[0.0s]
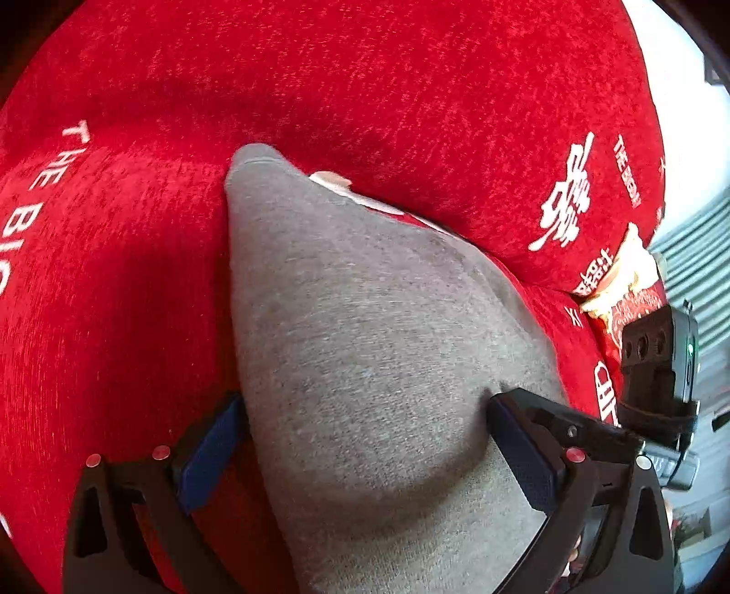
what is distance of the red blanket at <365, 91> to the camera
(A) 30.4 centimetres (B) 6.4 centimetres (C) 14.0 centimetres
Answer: (C) 14.0 centimetres
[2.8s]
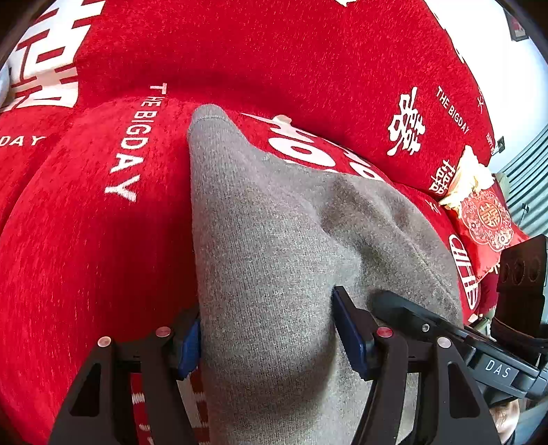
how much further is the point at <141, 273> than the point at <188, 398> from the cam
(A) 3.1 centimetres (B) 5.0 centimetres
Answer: (A) 3.1 centimetres
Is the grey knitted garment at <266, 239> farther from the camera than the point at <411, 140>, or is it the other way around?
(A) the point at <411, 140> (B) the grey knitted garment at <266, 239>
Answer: (A) the point at <411, 140>
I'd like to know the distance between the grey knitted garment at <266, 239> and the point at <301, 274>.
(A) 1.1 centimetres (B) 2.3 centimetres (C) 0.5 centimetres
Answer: (B) 2.3 centimetres
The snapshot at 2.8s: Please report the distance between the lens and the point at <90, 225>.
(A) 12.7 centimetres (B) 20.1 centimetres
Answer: (A) 12.7 centimetres
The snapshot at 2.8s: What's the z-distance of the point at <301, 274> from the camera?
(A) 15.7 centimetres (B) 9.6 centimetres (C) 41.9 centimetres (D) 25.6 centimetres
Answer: (B) 9.6 centimetres
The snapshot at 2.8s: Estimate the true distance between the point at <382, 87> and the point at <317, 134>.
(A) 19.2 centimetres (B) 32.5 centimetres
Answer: (A) 19.2 centimetres
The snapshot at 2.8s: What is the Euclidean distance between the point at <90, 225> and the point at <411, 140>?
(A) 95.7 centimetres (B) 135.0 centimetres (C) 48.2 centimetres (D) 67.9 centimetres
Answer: (D) 67.9 centimetres
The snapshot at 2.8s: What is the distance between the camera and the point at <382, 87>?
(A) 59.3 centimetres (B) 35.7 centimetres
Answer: (B) 35.7 centimetres
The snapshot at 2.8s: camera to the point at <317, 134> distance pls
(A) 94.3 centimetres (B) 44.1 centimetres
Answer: (B) 44.1 centimetres
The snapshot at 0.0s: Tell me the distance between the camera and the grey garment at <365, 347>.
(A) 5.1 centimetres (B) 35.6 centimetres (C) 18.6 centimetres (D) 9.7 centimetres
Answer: (D) 9.7 centimetres
